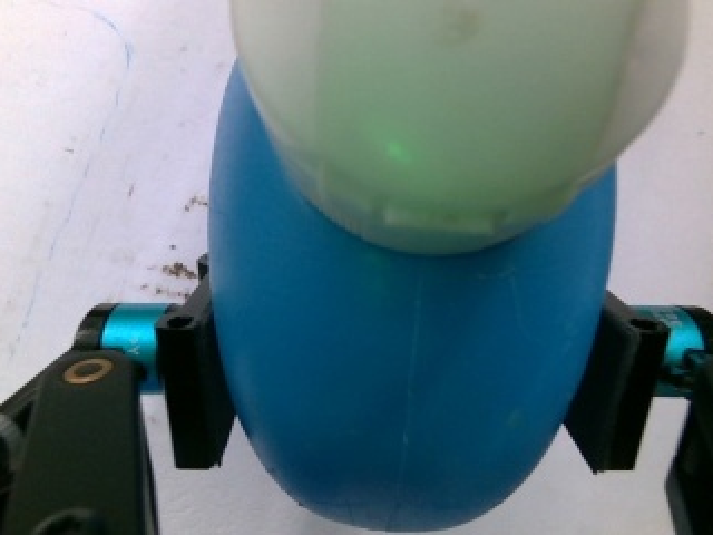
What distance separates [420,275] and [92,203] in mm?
214

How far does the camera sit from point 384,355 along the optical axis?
70 millimetres

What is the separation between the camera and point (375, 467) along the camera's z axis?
76 millimetres

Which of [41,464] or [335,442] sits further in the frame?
[335,442]

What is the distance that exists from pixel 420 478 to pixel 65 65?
270mm

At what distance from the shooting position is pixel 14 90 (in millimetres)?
242

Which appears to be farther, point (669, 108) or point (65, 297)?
point (669, 108)

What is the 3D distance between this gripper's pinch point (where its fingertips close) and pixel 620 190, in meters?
0.172

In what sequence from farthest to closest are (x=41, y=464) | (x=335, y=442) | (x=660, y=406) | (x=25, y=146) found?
(x=25, y=146), (x=660, y=406), (x=335, y=442), (x=41, y=464)

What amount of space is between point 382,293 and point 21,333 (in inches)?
8.57

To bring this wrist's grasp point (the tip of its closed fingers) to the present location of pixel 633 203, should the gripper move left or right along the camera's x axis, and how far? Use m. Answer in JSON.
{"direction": "right", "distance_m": 0.124}

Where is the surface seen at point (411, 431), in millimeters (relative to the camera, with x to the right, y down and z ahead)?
(8, 25, 73)

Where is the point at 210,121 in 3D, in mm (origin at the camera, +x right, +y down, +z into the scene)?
(-72, -72, 238)

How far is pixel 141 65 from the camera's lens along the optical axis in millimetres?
245

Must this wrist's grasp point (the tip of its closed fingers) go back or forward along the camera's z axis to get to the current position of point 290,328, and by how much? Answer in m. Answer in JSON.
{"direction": "back", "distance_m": 0.042}

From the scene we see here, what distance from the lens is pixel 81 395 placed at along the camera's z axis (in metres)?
0.064

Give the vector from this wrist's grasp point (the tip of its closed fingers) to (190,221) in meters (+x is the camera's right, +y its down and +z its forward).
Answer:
(-0.086, -0.029, 0.114)

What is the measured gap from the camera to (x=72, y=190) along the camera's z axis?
0.757 ft

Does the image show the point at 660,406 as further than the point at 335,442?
Yes

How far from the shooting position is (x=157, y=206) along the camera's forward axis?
0.752 feet

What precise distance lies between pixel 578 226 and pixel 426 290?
0.086ft

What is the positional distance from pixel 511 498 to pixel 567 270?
16.5cm

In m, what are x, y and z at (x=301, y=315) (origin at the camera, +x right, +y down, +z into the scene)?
(-0.008, 0.007, 0.071)

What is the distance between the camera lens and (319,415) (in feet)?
0.242

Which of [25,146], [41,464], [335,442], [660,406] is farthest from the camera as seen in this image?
[25,146]

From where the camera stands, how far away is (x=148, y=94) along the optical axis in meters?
0.241
